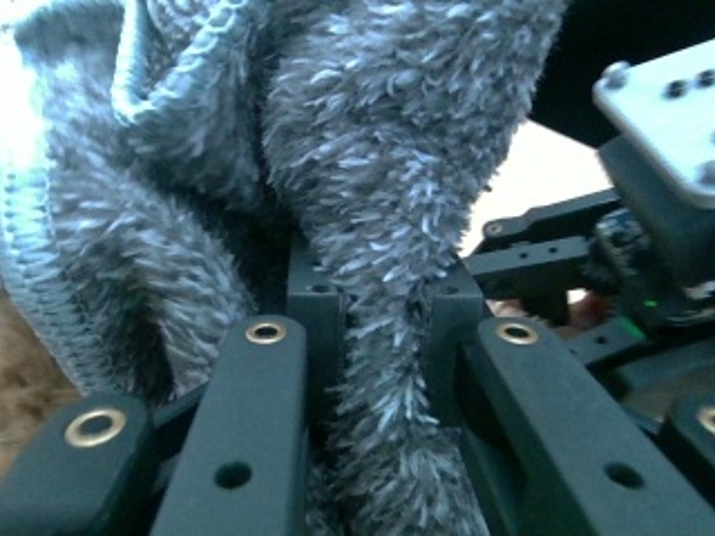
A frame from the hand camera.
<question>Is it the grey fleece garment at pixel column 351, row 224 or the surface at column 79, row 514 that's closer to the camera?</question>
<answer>the surface at column 79, row 514</answer>
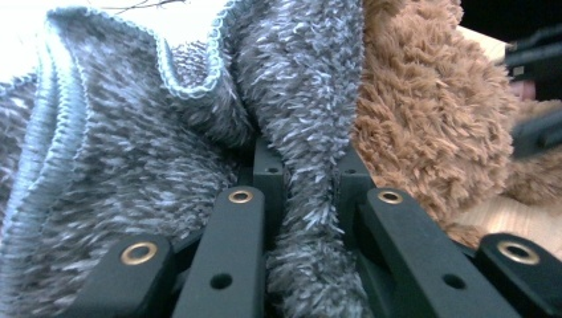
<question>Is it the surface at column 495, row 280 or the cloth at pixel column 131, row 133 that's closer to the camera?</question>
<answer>the surface at column 495, row 280</answer>
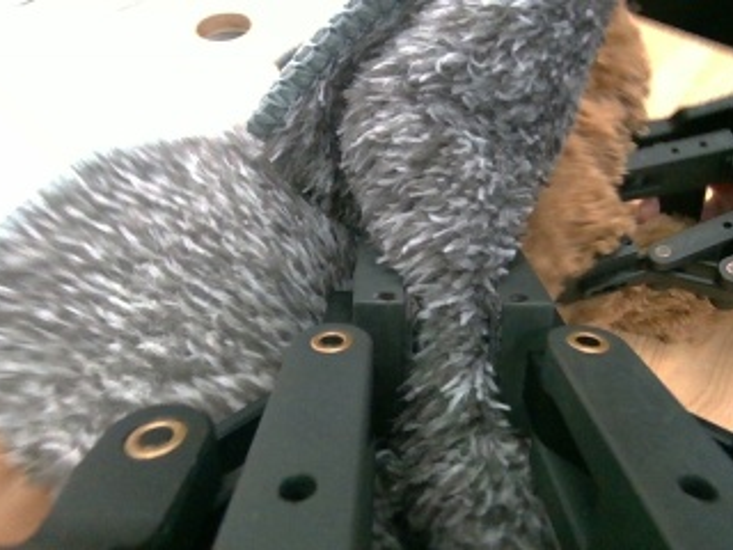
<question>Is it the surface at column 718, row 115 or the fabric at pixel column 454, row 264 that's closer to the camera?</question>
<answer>the fabric at pixel column 454, row 264</answer>
